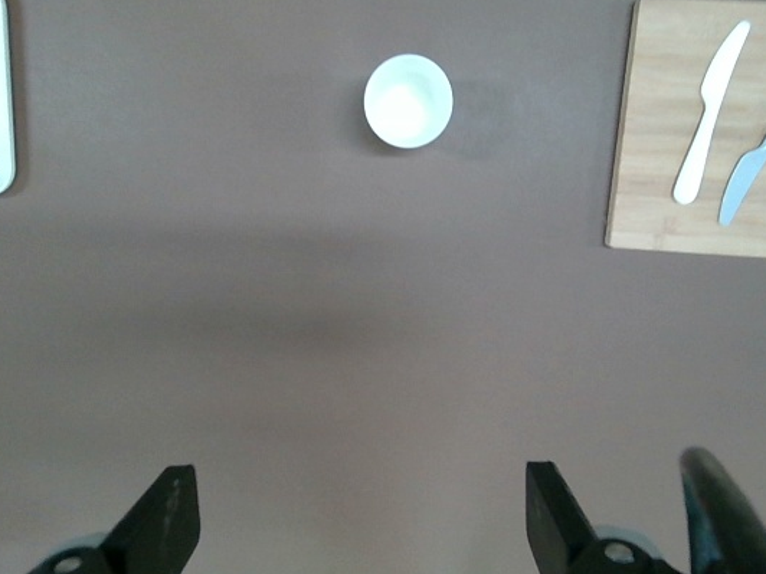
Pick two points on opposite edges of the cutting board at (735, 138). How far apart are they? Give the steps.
Actual size ≈ 23.6 cm
Opposite edges: (730, 253), (742, 1)
Apparent size = √((742 − 730)² + (253 − 1)²) = 252 px
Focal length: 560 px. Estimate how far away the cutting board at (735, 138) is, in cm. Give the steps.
Distance from the camera = focal length × actual size / apparent size = 560 × 23.6 / 252 = 52.4 cm
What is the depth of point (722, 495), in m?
0.105
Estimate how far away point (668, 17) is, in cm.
51.6
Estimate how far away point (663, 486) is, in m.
0.617
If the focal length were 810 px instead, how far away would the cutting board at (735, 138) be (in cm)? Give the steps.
Distance from the camera = focal length × actual size / apparent size = 810 × 23.6 / 252 = 75.9 cm
